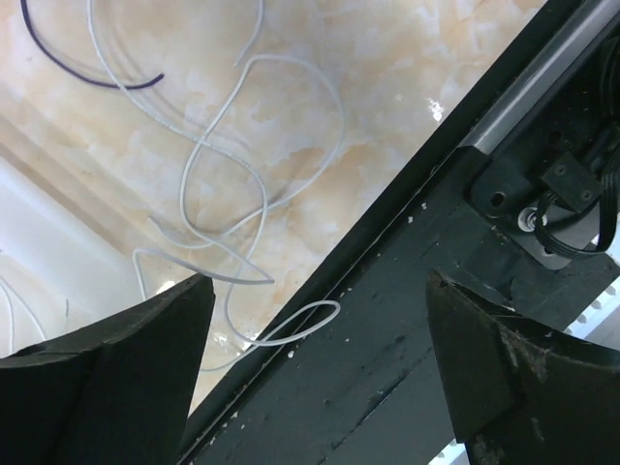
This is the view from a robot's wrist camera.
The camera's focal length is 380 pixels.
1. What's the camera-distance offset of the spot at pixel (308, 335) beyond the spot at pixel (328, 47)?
Approx. 35 mm.
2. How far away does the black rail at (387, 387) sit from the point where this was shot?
Approx. 222 mm.
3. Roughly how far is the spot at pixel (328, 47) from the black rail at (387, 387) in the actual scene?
Approx. 189 mm.
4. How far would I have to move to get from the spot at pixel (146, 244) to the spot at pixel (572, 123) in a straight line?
Approx. 225 mm.
